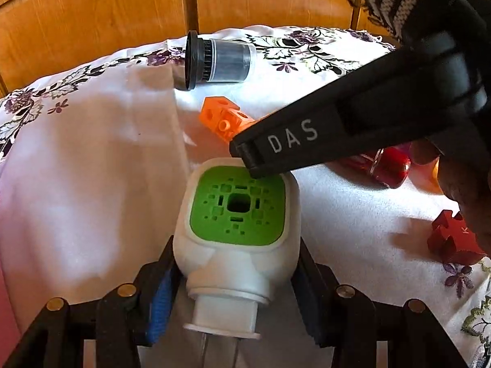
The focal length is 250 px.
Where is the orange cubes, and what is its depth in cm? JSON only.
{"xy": [219, 117], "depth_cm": 17.2}
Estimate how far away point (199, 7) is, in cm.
36.8
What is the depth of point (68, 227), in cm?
12.5
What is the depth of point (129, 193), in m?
0.14
